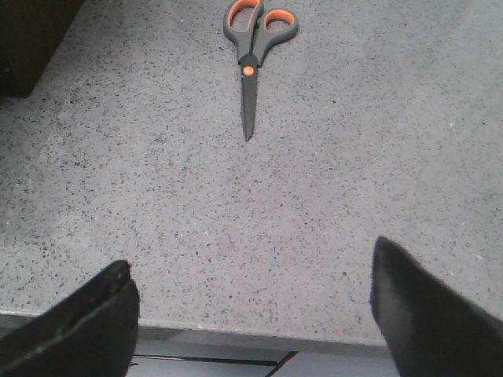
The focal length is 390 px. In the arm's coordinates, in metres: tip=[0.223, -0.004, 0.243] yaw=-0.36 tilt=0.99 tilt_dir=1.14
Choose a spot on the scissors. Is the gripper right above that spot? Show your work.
Scissors: at (252, 53)
Spot straight below the gripper: (234, 373)
Gap right in the image ≈ 0.014 m
Gap up in the image ≈ 0.286 m
Image right, in the arm's axes = (cos(yaw), sin(yaw)) = (cos(-0.36), sin(-0.36)) = (0.936, -0.352)
Image up, in the arm's axes = (-sin(yaw), cos(yaw)) = (0.352, 0.936)
Move = gap right × image right + gap up × image up = 0.014 × (0.936, -0.352) + 0.286 × (0.352, 0.936) = (0.114, 0.263) m
Goal = tip + move = (0.223, -0.004) + (0.114, 0.263) = (0.337, 0.259) m
Distance to move = √(0.114² + 0.263²) = 0.287 m
Lined up (within 0.02 m)? 0.287 ≥ 0.02, so no
